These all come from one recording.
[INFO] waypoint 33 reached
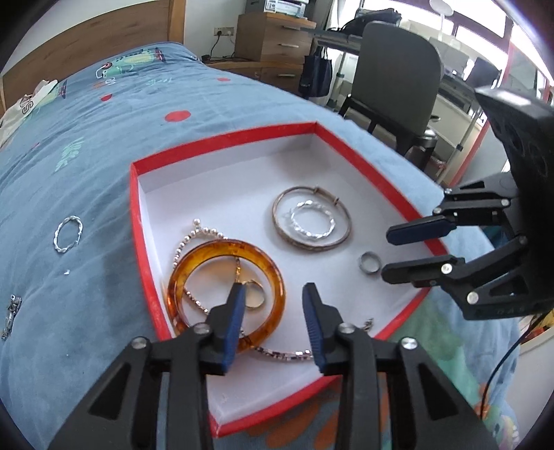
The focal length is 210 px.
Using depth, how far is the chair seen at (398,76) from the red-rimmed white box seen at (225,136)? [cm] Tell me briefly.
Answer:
85.5 cm
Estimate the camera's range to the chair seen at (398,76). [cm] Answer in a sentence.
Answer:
It's roughly 56.7 cm from the lens.
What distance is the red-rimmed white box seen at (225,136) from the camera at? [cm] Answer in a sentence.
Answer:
Its depth is about 18.3 cm.
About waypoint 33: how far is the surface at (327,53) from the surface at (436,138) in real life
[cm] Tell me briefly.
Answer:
104.5 cm or so.
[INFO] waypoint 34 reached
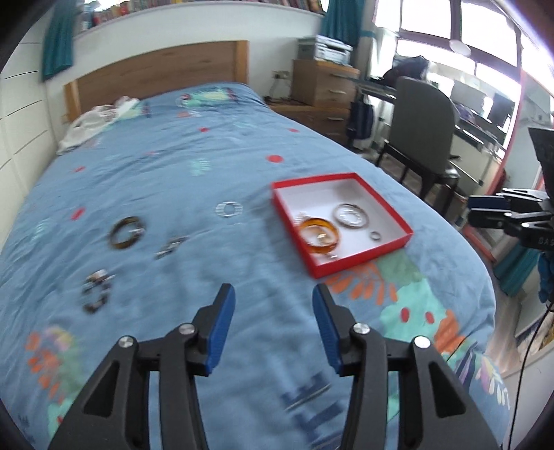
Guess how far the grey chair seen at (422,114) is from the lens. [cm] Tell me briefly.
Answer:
Roughly 73.2 cm from the viewpoint.
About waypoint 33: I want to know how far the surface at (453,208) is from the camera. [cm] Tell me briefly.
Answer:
Estimated at 11.8 cm.
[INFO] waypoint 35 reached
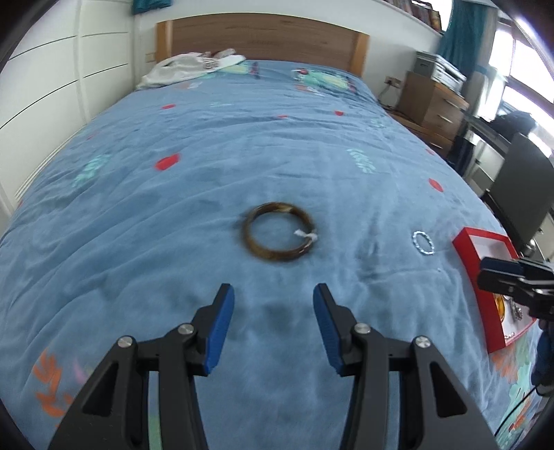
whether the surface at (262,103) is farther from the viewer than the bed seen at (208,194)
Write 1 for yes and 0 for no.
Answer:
1
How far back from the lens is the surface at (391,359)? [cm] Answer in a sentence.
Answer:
It's roughly 6.0 cm from the lens.
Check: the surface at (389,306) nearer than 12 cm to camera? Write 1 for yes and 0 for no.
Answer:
0
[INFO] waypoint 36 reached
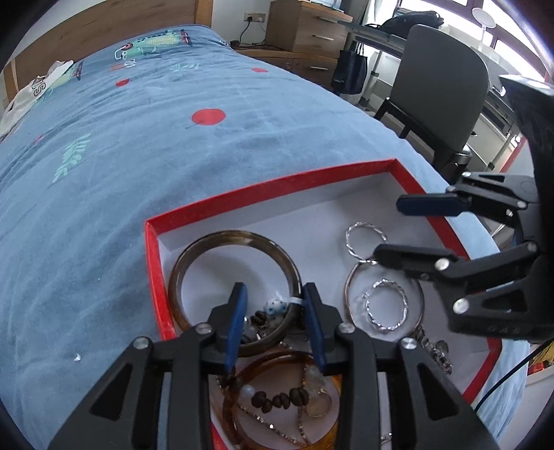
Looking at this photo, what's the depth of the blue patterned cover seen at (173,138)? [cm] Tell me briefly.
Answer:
Around 19.7 cm.
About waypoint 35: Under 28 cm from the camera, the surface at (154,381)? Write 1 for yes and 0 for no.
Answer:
1
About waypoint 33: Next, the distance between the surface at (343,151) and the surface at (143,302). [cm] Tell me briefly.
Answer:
Somewhere around 22.2 cm.
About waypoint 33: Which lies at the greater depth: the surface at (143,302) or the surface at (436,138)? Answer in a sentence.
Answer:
I think the surface at (436,138).
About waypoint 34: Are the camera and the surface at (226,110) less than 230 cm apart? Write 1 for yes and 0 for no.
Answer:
1
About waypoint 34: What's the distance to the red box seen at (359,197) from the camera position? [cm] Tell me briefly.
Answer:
Looks like 44.2 cm.
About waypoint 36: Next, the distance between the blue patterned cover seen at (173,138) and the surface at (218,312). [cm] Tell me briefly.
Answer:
Just about 19.8 cm.
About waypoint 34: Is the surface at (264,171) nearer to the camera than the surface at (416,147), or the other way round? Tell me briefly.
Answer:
Should be the surface at (264,171).
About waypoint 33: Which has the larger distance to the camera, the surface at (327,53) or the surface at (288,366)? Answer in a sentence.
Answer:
The surface at (327,53) sits farther back.
